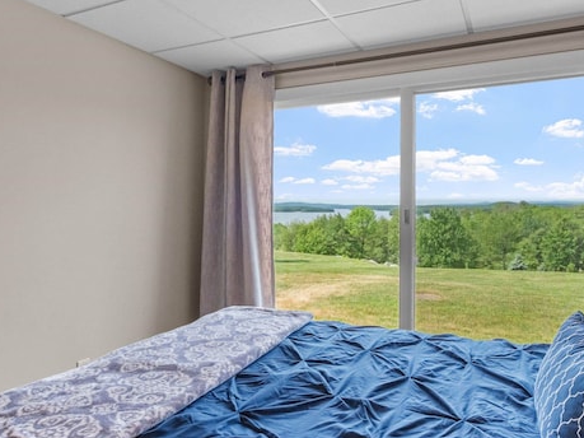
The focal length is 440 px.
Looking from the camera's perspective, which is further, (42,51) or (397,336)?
(42,51)

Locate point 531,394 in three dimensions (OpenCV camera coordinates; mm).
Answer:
(701, 512, 1307)

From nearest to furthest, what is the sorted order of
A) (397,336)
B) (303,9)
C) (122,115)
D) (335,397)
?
(335,397) < (397,336) < (303,9) < (122,115)

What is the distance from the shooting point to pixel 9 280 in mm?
2222

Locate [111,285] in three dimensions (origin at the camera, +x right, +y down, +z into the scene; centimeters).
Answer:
(-115, 42, 279)

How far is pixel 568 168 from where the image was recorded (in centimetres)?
262

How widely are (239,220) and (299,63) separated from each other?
124 cm

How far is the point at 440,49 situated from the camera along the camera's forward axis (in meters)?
2.72

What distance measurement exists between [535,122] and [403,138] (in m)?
0.79

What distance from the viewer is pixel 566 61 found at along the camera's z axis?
2.48 m

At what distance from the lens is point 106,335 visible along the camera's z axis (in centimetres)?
276

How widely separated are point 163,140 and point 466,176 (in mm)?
2128

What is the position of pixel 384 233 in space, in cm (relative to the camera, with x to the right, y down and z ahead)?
(65, 10, 306)

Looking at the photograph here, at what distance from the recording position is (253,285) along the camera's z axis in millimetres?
3158

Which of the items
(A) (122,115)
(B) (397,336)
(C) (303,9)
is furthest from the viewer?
(A) (122,115)

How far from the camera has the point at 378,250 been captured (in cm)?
309

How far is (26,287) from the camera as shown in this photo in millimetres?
2296

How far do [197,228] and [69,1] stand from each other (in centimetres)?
182

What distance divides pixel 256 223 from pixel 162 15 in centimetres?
149

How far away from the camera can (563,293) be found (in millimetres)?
2675

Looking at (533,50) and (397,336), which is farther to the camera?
(533,50)

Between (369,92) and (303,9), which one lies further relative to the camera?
(369,92)

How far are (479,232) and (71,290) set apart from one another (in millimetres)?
2534
